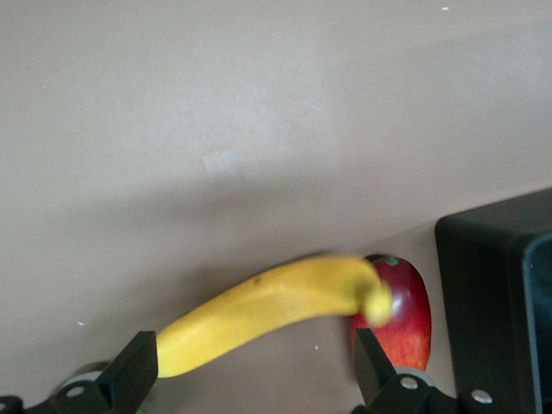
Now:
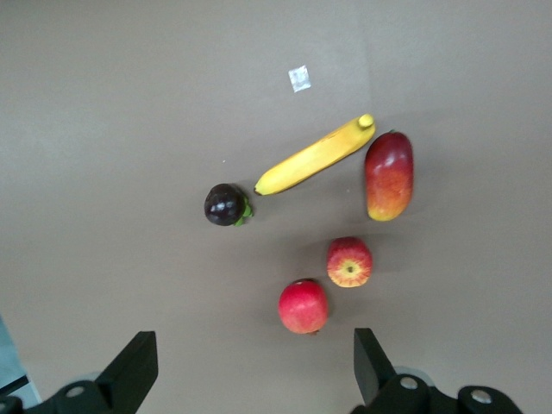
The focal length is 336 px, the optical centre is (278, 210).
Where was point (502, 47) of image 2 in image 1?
[517, 128]
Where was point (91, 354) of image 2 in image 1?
out of view
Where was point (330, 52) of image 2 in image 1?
[276, 128]
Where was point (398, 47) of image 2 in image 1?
[383, 122]
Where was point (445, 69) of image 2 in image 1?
[449, 156]
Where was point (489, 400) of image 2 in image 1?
on the gripper
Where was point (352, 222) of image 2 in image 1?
[325, 394]
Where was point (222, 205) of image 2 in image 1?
out of view
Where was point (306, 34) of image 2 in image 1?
[233, 96]
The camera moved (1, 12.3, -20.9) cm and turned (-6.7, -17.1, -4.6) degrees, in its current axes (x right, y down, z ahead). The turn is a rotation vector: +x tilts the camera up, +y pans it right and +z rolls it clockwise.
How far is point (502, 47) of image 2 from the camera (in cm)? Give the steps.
Match in image 1: (517, 128)
Lens distortion: small
Corrected for the turn = (517, 128) rotated by (6.7, 17.1, 4.6) degrees = (745, 80)
Shift in x = 745 - 502 = 243 px
Pixels from centre = 745 - 278 = 467 px
Depth = (focal length · move right - pixels from centre · move ahead) / shift = (336 · 1 - 467 · (-20.9)) / 243 = (336 - (-9760.3)) / 243 = 10096.3 / 243 = 41.5 cm
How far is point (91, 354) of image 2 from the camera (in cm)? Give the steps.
Match in image 1: out of view, so can't triangulate
Depth ≈ 66.6 cm
